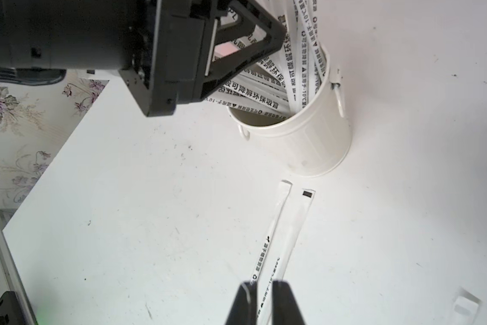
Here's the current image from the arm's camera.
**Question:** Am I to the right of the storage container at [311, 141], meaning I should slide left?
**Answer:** nope

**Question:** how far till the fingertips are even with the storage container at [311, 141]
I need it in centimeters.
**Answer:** 16.1

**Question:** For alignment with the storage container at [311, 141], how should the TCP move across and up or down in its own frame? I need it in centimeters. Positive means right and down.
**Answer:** (4.5, 3.1)

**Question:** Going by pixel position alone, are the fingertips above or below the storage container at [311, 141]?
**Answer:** below

